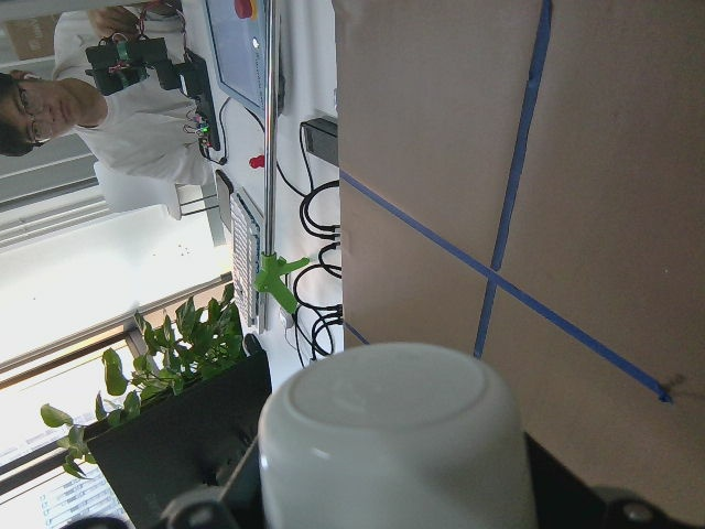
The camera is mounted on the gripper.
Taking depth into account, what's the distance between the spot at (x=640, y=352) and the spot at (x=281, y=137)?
66.7 cm

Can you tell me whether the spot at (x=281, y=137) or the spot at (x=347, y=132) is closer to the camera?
the spot at (x=347, y=132)

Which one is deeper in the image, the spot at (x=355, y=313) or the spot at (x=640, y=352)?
the spot at (x=355, y=313)

